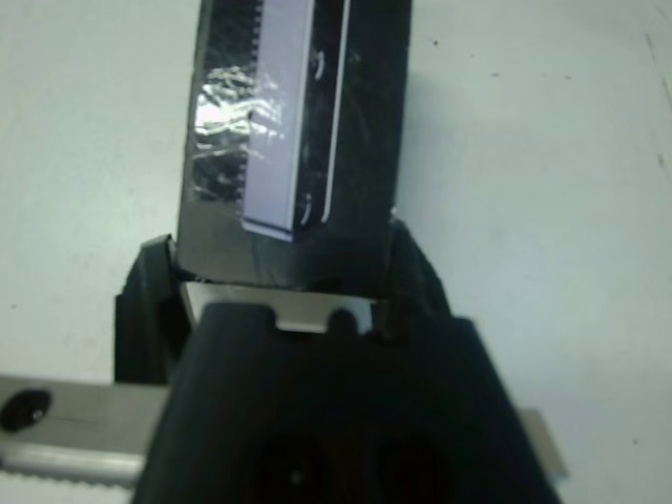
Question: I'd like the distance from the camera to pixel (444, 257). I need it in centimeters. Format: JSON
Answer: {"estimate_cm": 11.7}

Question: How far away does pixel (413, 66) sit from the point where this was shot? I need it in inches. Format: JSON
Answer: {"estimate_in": 5.2}

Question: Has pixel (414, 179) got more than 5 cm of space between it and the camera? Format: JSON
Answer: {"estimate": true}

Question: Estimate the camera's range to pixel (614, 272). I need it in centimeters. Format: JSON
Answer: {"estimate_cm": 12.3}

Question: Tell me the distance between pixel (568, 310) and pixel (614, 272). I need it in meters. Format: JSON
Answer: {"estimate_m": 0.028}

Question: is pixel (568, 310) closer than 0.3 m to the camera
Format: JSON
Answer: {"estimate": true}

